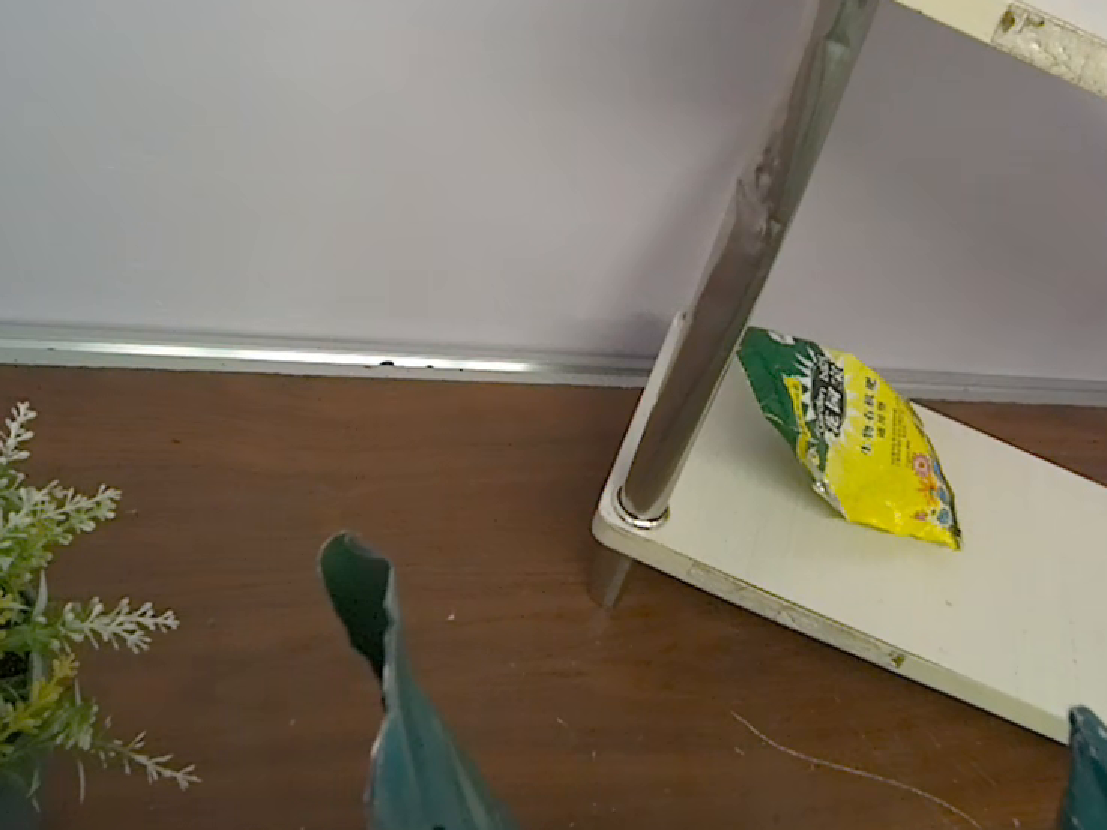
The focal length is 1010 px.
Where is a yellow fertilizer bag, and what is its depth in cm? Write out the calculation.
Position in the image: (858, 440)
Edges: (788, 337), (927, 540)
Span in the image = √((927 − 788)² + (540 − 337)²) = 246 px
True span ≈ 13.1 cm
Depth = focal length × true span / span in the image = 1010 × 13.1 / 246 = 53.8 cm
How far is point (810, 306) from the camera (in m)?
0.716
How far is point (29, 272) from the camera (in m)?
0.541
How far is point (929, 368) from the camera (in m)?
0.790
